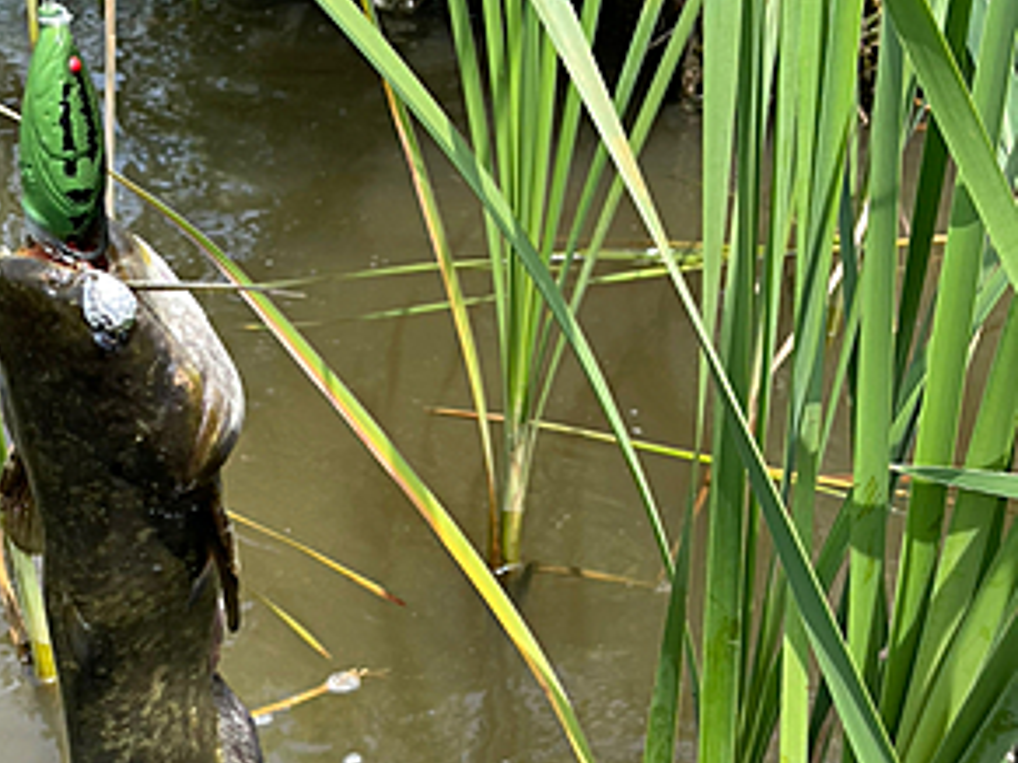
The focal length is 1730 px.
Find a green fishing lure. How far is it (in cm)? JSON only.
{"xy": [61, 141], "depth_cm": 44.0}
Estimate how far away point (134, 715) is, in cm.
55.3
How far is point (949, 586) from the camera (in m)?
0.56
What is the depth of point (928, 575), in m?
0.57
